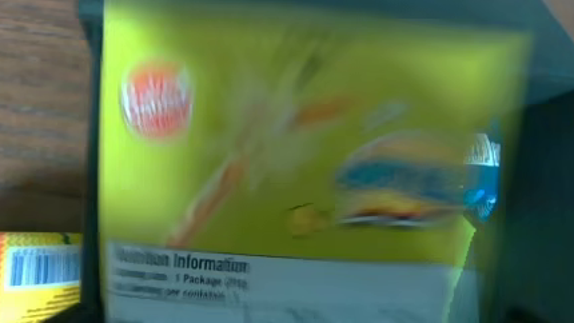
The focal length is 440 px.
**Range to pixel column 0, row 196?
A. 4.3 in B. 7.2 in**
B.

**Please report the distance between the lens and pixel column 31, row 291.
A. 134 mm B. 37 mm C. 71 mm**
A.

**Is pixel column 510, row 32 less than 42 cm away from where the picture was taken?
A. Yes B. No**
A.

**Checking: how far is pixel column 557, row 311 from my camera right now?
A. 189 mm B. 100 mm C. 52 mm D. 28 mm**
A.

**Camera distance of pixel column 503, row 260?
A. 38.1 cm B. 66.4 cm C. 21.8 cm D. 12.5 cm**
C.

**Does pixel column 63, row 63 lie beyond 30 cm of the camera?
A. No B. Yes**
A.

